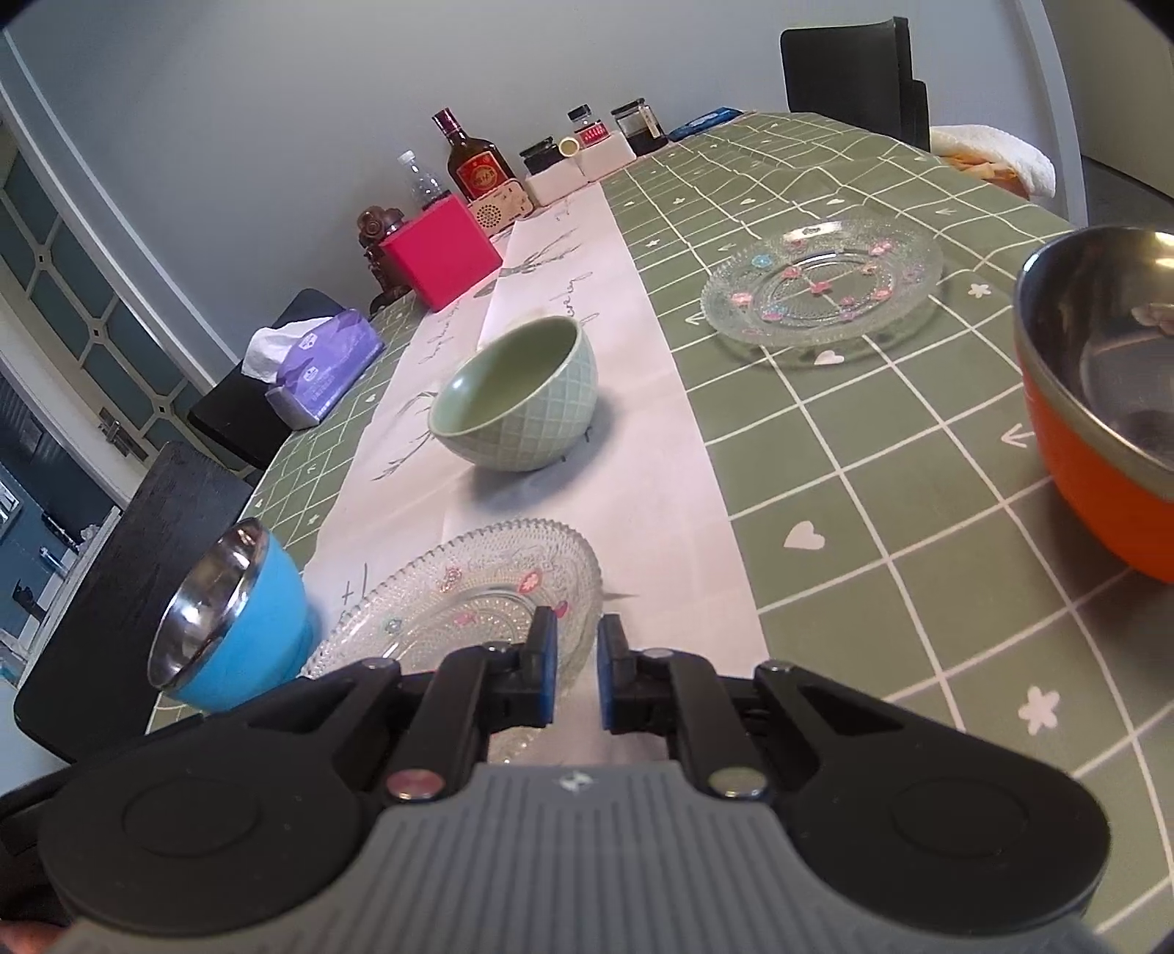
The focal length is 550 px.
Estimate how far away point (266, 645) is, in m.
0.26
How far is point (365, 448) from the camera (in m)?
0.47
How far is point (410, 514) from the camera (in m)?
0.35
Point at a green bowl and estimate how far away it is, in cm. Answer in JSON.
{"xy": [527, 428], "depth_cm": 26.3}
